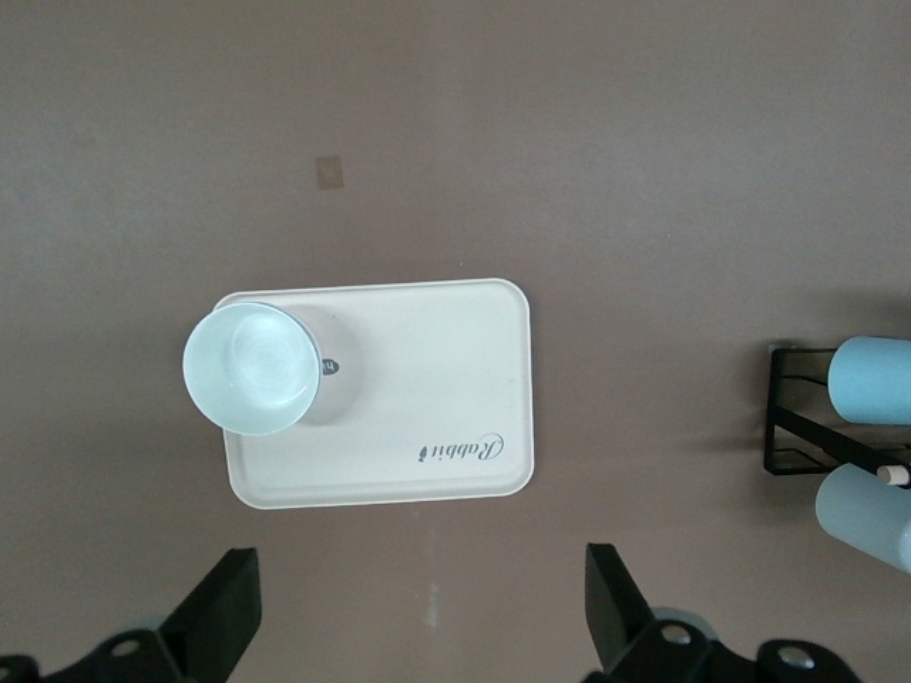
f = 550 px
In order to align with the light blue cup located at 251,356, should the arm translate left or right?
Left.
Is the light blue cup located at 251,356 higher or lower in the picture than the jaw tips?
Higher.
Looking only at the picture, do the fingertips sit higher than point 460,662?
Yes.
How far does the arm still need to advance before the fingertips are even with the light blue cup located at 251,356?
About 358 mm.
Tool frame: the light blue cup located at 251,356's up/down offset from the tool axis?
Up 23 mm.
